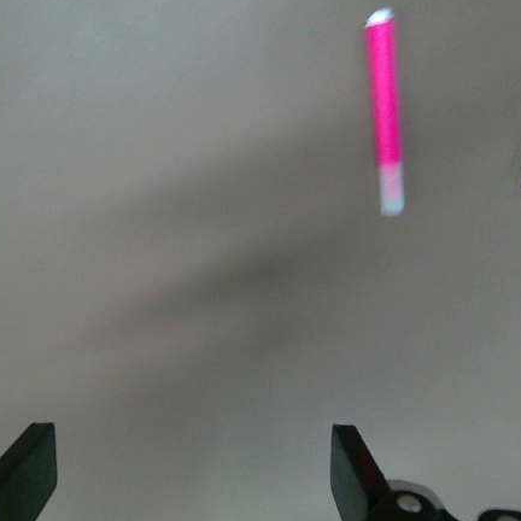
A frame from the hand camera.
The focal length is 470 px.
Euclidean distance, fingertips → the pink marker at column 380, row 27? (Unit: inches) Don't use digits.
Ten inches
